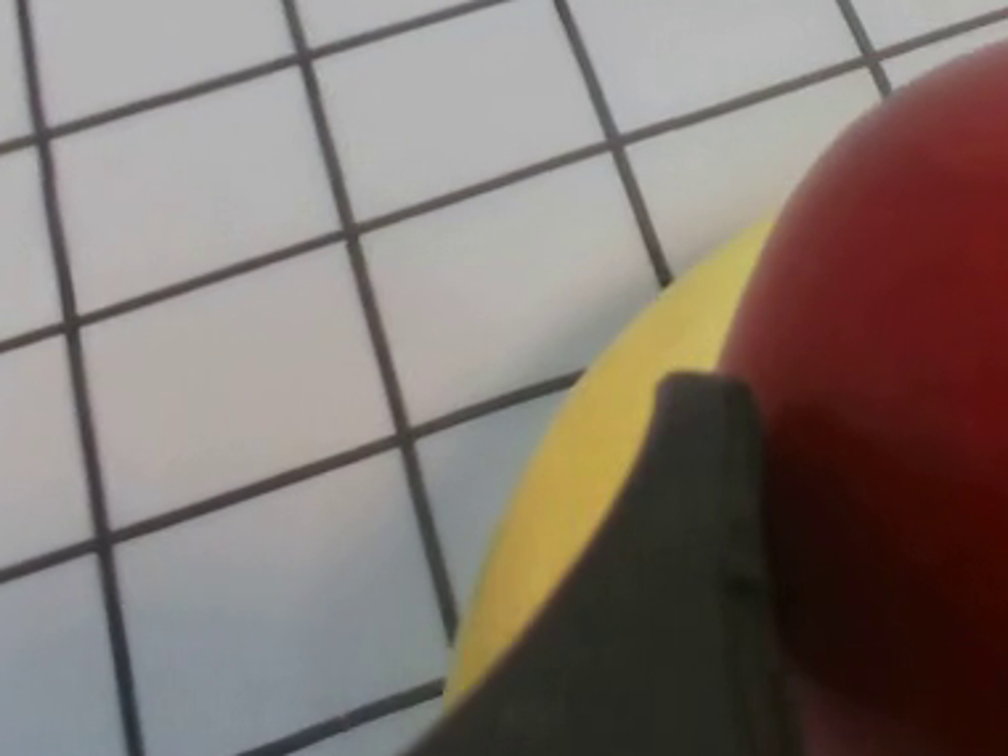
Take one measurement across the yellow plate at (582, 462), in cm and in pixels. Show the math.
True size: about 7.8 cm
Edges: (456, 639), (749, 232)
Size in pixels = sqrt((749 - 456)^2 + (639 - 232)^2) = 501 px
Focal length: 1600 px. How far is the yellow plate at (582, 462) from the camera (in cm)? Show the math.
Depth = focal length * true size / size in pixels = 1600 * 7.8 / 501 = 24.9 cm
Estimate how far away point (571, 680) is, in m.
0.078
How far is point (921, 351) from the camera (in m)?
0.095
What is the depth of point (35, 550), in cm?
26.0
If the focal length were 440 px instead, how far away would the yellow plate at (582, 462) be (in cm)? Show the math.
Depth = focal length * true size / size in pixels = 440 * 7.8 / 501 = 6.9 cm
